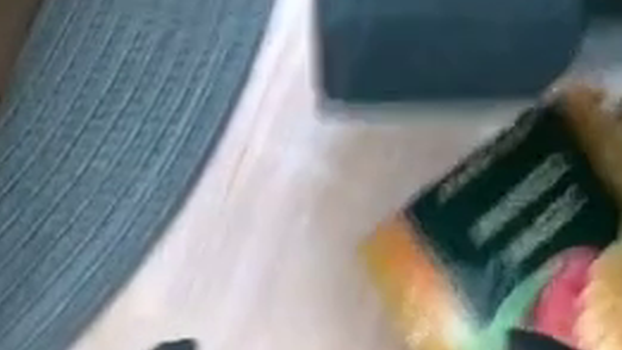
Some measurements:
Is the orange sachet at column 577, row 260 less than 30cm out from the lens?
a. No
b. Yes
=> b.
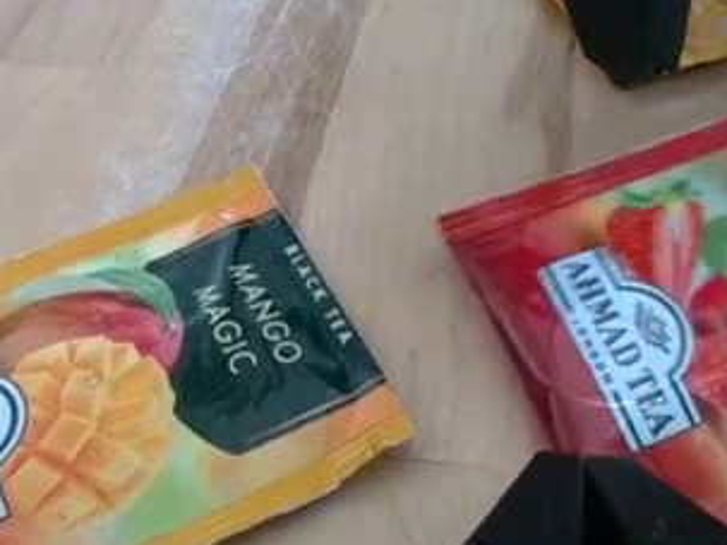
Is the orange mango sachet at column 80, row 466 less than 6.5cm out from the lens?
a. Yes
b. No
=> b.
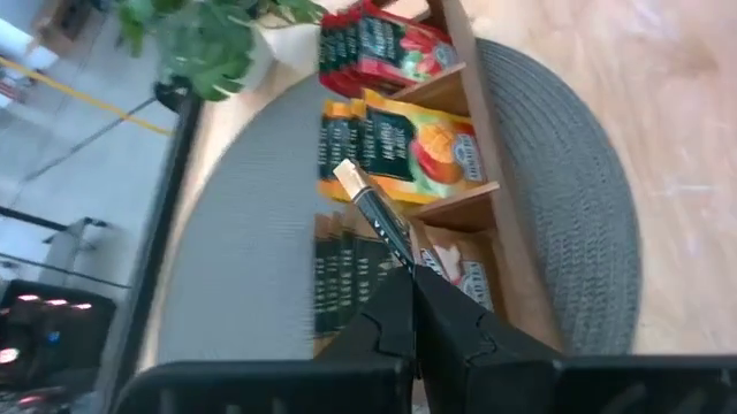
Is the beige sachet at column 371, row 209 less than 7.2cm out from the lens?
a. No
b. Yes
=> a.
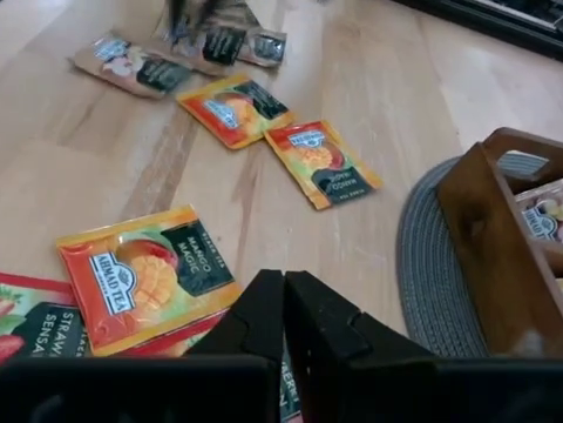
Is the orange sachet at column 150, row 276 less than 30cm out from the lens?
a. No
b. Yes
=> b.
